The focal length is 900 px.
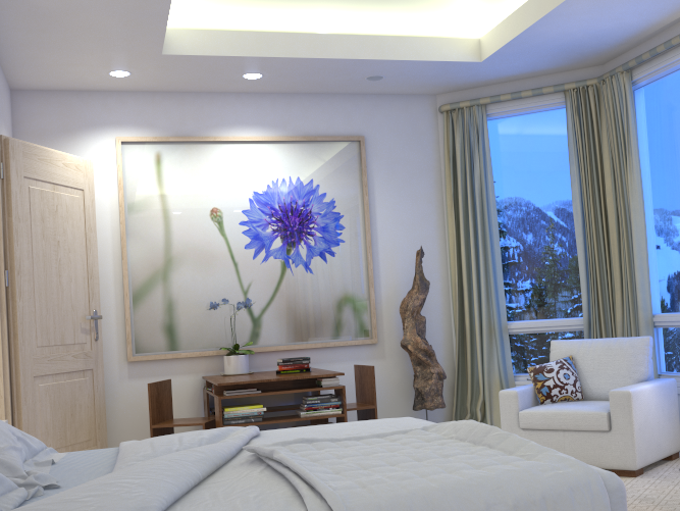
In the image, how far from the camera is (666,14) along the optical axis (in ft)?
16.4

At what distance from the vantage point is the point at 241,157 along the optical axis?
619 cm

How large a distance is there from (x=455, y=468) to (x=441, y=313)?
14.2 feet

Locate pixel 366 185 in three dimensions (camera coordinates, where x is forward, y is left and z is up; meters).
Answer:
(6.37, -0.19, 0.49)

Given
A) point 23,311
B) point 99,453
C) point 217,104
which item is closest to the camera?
point 99,453

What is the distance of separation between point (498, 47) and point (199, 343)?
2.70 metres

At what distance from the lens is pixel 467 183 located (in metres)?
6.35

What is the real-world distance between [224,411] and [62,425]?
37.2 inches

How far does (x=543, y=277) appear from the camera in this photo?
20.4ft

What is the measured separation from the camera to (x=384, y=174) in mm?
6436

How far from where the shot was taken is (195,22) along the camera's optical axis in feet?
17.9

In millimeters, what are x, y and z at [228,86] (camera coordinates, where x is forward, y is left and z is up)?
(6050, 731, 1117)

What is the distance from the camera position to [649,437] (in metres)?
4.70

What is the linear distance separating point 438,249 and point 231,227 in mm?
1489

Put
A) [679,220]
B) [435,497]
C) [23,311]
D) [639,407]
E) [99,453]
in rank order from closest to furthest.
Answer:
1. [435,497]
2. [99,453]
3. [639,407]
4. [23,311]
5. [679,220]

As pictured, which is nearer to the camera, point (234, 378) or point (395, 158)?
point (234, 378)

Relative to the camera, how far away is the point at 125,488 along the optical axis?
6.73ft

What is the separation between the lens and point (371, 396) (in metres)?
5.69

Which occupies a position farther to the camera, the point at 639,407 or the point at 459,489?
the point at 639,407

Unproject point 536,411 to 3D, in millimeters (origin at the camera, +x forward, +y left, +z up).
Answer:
(4925, -1089, -863)

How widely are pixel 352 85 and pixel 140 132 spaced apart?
4.74 ft

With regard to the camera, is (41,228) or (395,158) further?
(395,158)

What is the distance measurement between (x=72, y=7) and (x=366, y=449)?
297 centimetres
